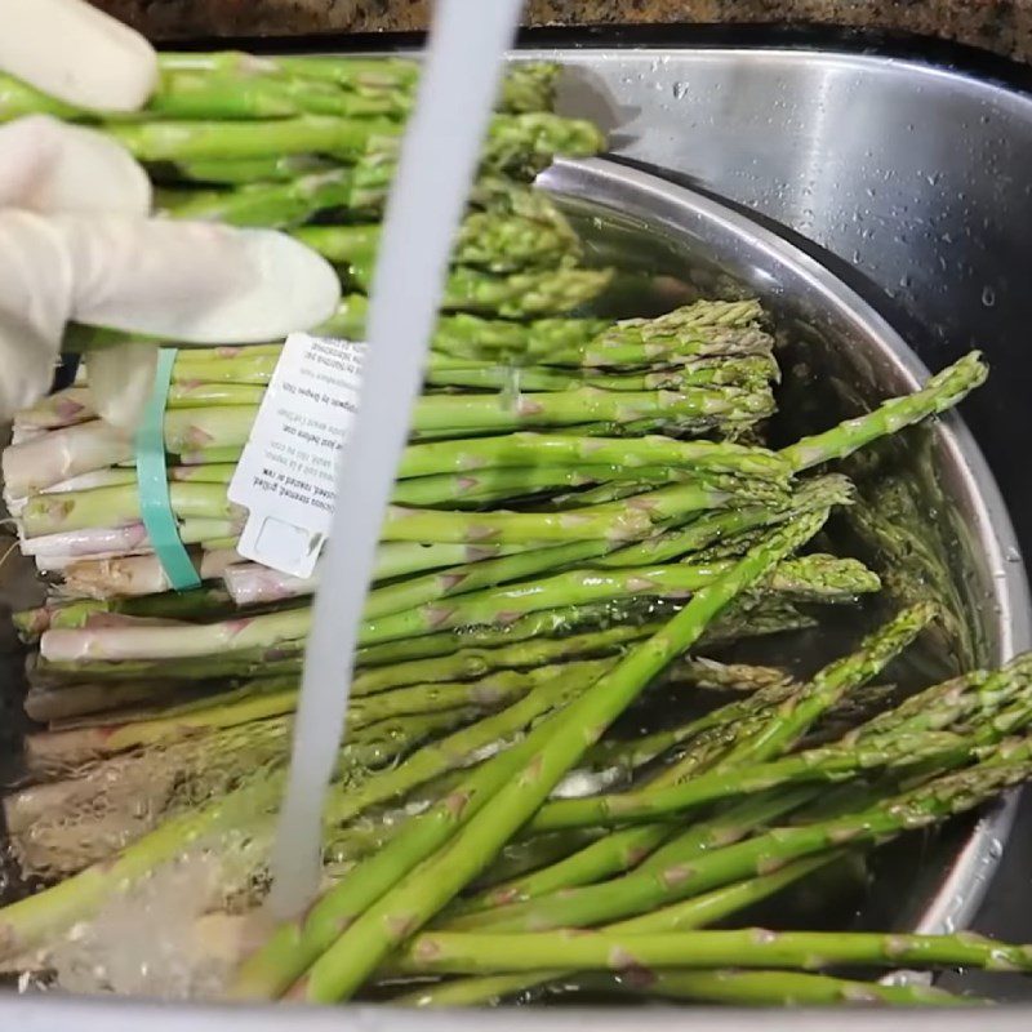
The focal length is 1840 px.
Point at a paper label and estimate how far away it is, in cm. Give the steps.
Position in the image: (298, 452)
Opposite edges: (272, 568), (324, 338)
Size in pixels = √((324 − 272)² + (568 − 338)²) = 236 px
True size ≈ 7.0 cm
Distance = focal length × true size / size in pixels = 1840 × 7.0 / 236 = 54.6 cm
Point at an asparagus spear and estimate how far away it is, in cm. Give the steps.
Position in the image: (499, 815)
Opposite edges: (241, 991), (819, 516)
Size in pixels = √((819 − 241)² + (991 − 516)²) = 748 px
True size ≈ 19.6 cm
Distance = focal length × true size / size in pixels = 1840 × 19.6 / 748 = 48.2 cm
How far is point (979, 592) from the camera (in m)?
0.553
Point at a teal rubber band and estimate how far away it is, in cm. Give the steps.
Position in the image: (159, 481)
Opposite edges: (159, 352), (177, 590)
Size in pixels = √((177 − 159)² + (590 − 352)²) = 239 px
True size ≈ 7.1 cm
Distance = focal length × true size / size in pixels = 1840 × 7.1 / 239 = 54.7 cm
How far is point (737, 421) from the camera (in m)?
0.577
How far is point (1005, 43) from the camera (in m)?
0.600
